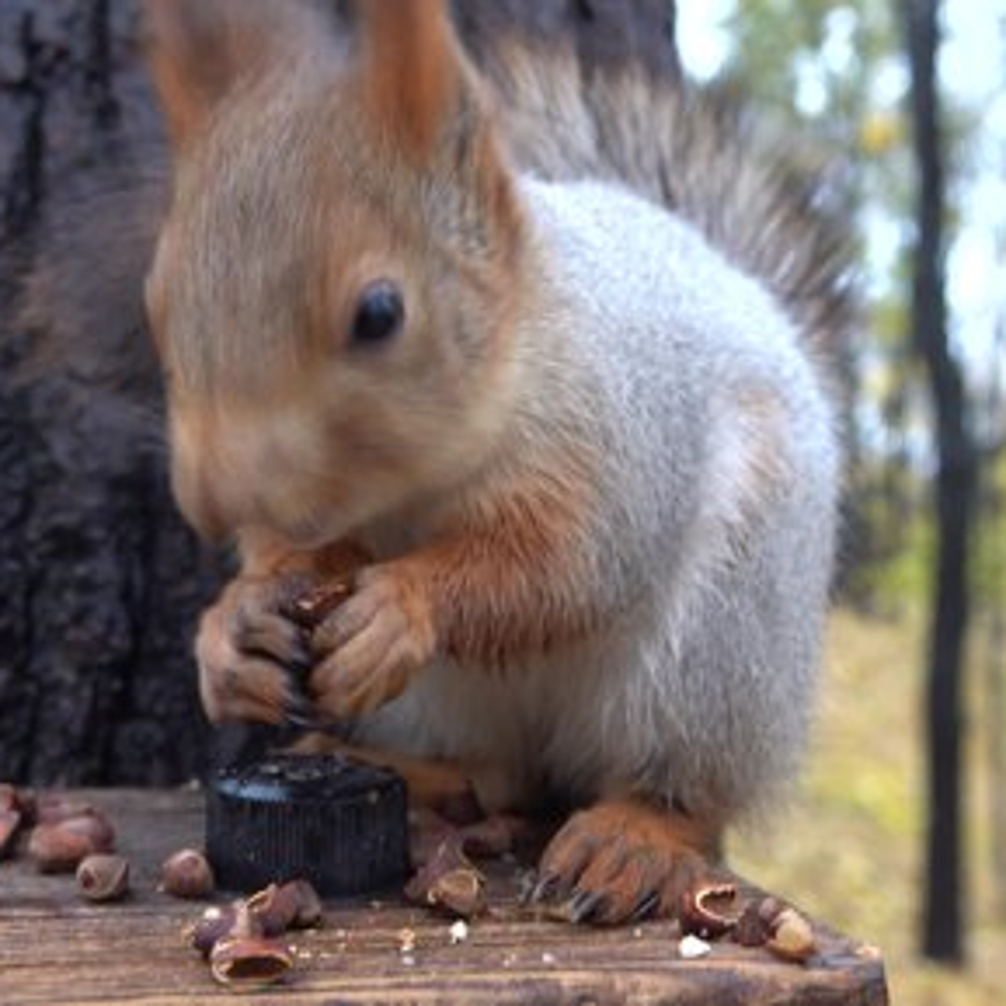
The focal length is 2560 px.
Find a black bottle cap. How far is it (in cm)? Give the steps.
Pixel: (308, 826)
Edges: (207, 819), (405, 833)
Apparent size = √((405 − 207)² + (833 − 819)²) = 198 px
Actual size ≈ 3.0 cm
Distance from the camera = focal length × actual size / apparent size = 2560 × 3.0 / 198 = 38.8 cm
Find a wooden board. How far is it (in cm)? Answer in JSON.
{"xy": [325, 959], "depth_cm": 35.0}
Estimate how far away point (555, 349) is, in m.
0.407
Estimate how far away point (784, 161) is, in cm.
53.4
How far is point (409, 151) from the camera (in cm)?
38.5
